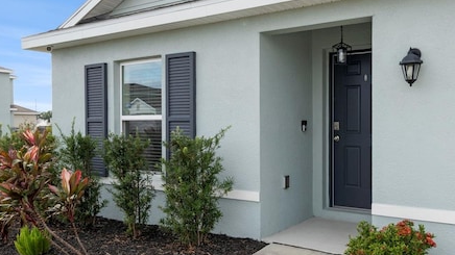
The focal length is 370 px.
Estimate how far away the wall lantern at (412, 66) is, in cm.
346.5
